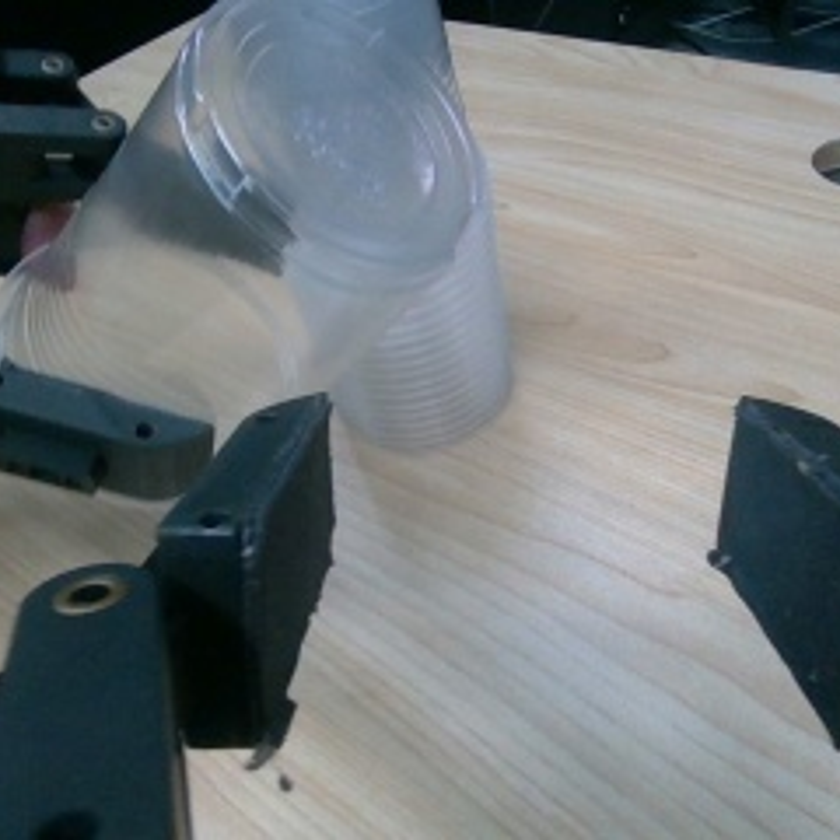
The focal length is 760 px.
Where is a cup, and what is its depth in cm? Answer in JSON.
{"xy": [267, 225], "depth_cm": 10.4}
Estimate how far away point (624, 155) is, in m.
0.401
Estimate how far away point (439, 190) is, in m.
0.117
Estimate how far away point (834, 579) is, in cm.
7.7
